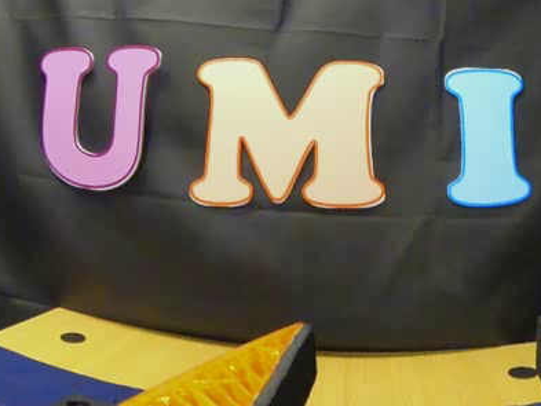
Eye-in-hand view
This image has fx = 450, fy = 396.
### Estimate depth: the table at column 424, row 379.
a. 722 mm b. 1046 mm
a. 722 mm

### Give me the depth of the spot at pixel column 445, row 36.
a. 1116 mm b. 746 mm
b. 746 mm

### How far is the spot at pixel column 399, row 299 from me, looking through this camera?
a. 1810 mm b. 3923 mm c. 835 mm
c. 835 mm

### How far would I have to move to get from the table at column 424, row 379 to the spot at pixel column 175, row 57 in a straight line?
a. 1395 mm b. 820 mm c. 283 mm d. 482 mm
b. 820 mm

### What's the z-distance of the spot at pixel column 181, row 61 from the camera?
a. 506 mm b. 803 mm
b. 803 mm

